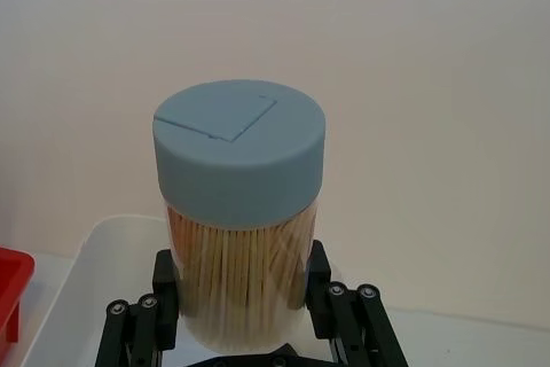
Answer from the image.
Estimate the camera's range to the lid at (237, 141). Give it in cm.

Roughly 10.6 centimeters.

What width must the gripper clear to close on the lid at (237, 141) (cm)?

Approximately 4.1 centimeters.

